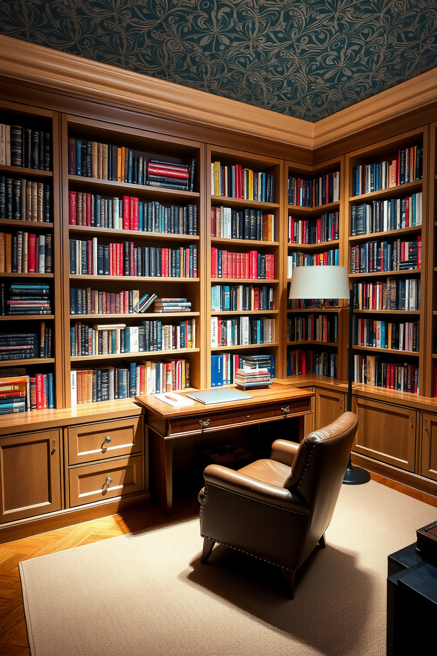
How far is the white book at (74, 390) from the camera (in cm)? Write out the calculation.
Endpoints: (73, 370), (73, 406)
Physical size ≈ 25.4 cm
Apparent size = 406 - 370 = 36 px
Focal length ≈ 420 px
Depth = focal length · physical size / apparent size = 420 · 25.4 / 36 = 296.3 cm
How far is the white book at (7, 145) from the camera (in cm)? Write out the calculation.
Endpoints: (7, 124), (8, 165)
Physical size ≈ 25.8 cm
Apparent size = √((8 - 7)² + (165 - 124)²) = 41 px
Depth = focal length · physical size / apparent size = 420 · 25.8 / 41 = 264.3 cm
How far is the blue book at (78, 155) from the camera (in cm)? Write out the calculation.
Endpoints: (78, 140), (78, 175)
Physical size ≈ 24.8 cm
Apparent size = 175 - 140 = 35 px
Depth = focal length · physical size / apparent size = 420 · 24.8 / 35 = 297.6 cm
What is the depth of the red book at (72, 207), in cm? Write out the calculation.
Endpoints: (72, 191), (72, 224)
Physical size ≈ 23.2 cm
Apparent size = 224 - 191 = 33 px
Depth = focal length · physical size / apparent size = 420 · 23.2 / 33 = 295.3 cm
